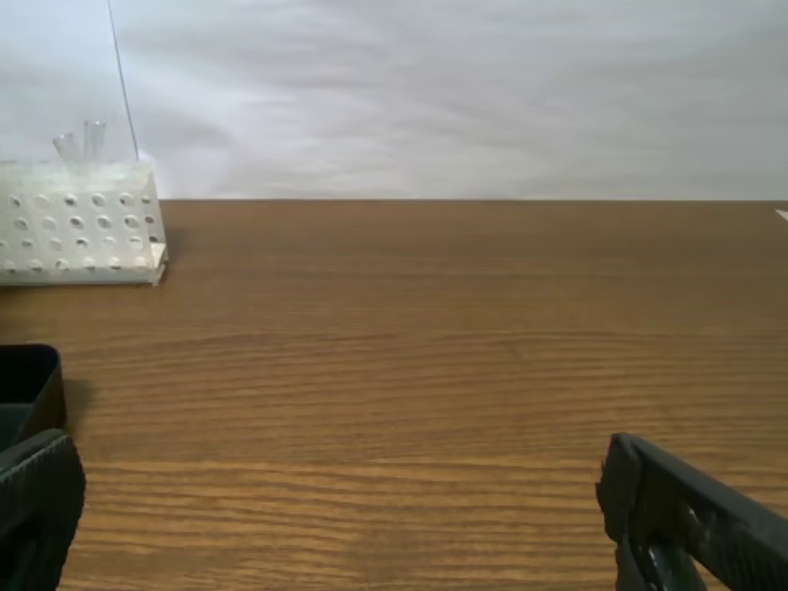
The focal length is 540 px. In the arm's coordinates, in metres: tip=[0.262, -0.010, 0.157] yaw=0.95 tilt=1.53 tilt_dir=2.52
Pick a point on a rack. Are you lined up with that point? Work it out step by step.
Rack: at (38, 222)
Where the gripper would land if lowered straight down: below the image
Error right in the image ≈ -0.249 m
Error up in the image ≈ 0.331 m
Image right, in the arm's axes = (cos(yaw), sin(yaw)) = (cos(0.95), sin(0.95)) = (0.582, 0.813)
Image up, in the arm's axes = (-sin(yaw), cos(yaw)) = (-0.813, 0.582)
Move = error right × image right + error up × image up = -0.249 × (0.582, 0.813) + 0.331 × (-0.813, 0.582) = (-0.414, -0.010) m
Goal = tip + move = (0.262, -0.010) + (-0.414, -0.010) = (-0.152, -0.020) m
Distance to move = √((-0.414)² + (-0.010)²) = 0.414 m
Lined up (within 0.02 m)? 0.414 ≥ 0.02, so no
